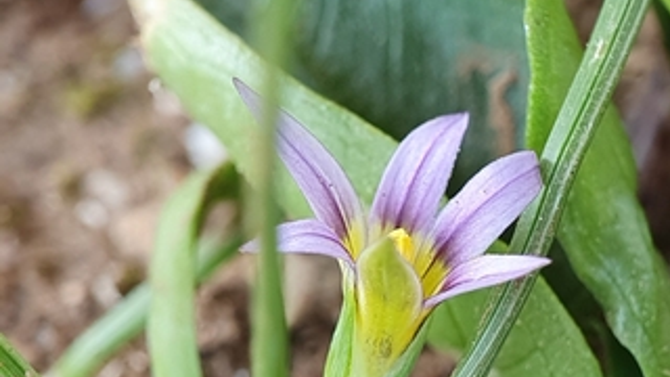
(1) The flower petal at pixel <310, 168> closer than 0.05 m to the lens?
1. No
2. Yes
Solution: 1
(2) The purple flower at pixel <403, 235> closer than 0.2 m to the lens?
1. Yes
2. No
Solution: 1
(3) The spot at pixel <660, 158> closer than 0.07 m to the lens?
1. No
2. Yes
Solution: 1
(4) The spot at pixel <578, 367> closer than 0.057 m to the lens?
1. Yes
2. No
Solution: 2
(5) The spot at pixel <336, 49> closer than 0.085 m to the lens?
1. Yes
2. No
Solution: 2
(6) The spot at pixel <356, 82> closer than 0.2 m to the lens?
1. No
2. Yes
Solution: 2
